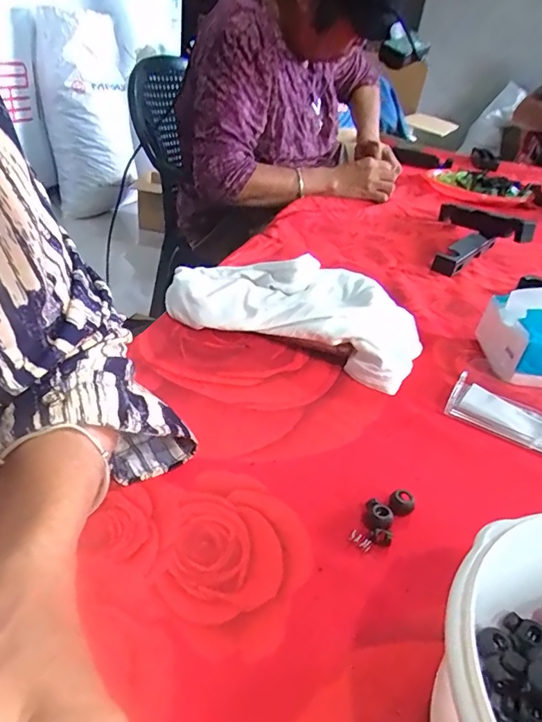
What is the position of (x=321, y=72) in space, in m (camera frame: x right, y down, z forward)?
(0.097, -0.548, 0.924)

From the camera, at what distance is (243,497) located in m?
0.298

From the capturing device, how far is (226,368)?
1.340ft

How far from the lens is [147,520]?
10.89 inches

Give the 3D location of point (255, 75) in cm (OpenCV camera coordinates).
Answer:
(-2.5, -46.6, 79.3)

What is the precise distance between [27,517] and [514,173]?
1.330 metres

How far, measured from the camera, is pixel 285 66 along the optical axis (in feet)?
2.753

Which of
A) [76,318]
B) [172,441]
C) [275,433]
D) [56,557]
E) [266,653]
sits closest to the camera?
[56,557]

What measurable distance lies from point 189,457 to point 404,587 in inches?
5.79

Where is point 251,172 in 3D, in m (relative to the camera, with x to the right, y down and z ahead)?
(-0.033, -0.320, 0.824)

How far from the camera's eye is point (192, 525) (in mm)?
279

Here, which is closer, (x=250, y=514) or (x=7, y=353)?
(x=7, y=353)

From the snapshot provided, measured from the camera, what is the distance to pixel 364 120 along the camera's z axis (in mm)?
1039

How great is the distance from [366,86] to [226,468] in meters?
1.029

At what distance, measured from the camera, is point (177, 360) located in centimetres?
41.0

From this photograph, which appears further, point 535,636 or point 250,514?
point 250,514

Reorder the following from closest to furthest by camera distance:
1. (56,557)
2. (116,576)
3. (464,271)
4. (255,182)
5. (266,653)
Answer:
(56,557) → (266,653) → (116,576) → (464,271) → (255,182)

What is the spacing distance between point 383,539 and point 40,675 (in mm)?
189

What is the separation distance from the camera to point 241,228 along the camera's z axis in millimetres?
966

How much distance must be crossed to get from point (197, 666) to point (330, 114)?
3.212 feet

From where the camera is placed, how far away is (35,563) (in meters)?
0.184

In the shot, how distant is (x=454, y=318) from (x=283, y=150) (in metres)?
0.536

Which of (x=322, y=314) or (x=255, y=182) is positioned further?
(x=255, y=182)
